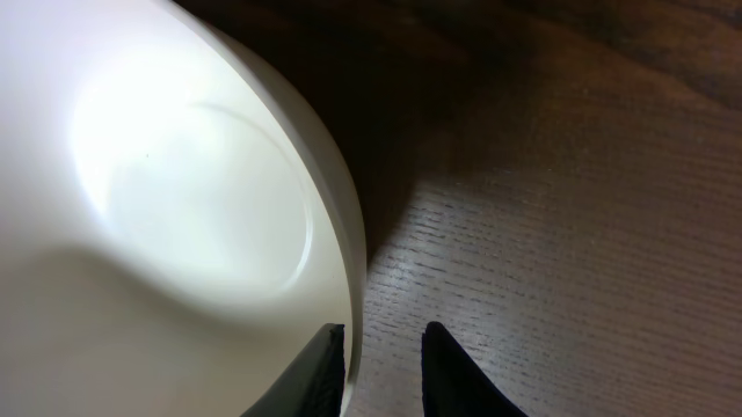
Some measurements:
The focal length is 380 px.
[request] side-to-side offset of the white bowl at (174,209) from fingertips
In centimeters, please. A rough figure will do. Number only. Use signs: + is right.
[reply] -9
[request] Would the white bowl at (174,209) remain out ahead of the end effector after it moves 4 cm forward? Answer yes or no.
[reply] yes
